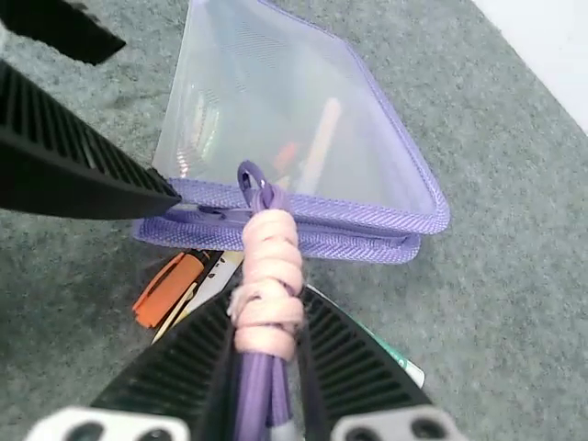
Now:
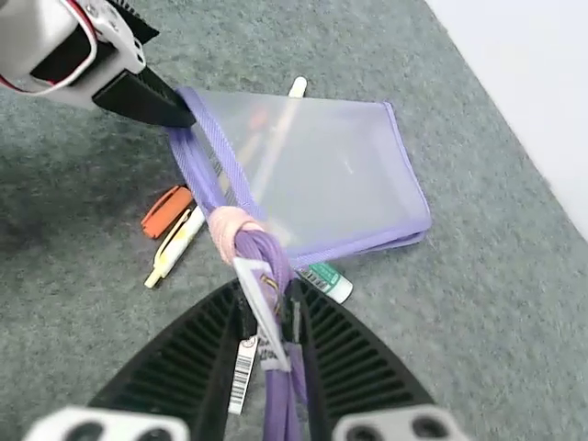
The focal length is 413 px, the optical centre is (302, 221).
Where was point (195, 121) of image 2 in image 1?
moved
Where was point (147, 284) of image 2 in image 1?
hidden
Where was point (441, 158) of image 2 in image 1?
[514, 184]
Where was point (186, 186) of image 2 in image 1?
[192, 252]
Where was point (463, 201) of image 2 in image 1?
[549, 238]
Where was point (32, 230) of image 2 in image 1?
out of view
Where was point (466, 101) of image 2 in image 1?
[534, 112]
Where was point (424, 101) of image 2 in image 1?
[484, 116]
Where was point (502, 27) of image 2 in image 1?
[573, 21]
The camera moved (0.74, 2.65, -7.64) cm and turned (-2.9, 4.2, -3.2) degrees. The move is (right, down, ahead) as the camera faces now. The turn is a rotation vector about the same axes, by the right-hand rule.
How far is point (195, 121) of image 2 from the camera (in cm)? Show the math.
Same point in image 1: it moved, so can't triangulate
Depth by eye ≈ 27.0 cm
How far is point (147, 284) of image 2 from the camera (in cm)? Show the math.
Same point in image 1: hidden, so can't triangulate
Depth by eye ≈ 26.3 cm
